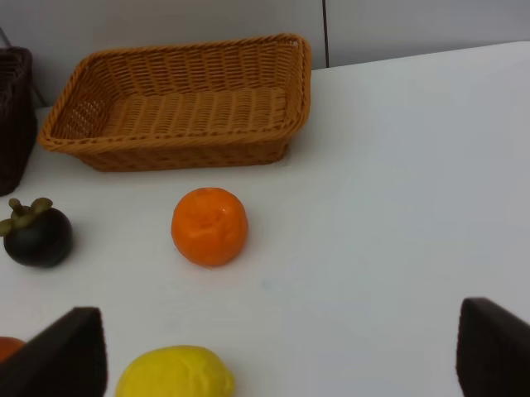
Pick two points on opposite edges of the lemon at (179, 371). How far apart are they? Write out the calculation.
Actual span: about 7.4 cm
Edges: (124, 371), (229, 371)
Apparent span = 229 - 124 = 105 px
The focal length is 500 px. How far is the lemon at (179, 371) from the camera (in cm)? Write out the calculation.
Depth = focal length * actual span / apparent span = 500 * 7.4 / 105 = 35.2 cm
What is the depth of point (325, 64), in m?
0.693
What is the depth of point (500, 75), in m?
0.620
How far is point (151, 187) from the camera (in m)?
0.557
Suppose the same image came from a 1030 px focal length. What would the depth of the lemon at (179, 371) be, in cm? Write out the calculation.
Depth = focal length * actual span / apparent span = 1030 * 7.4 / 105 = 72.6 cm
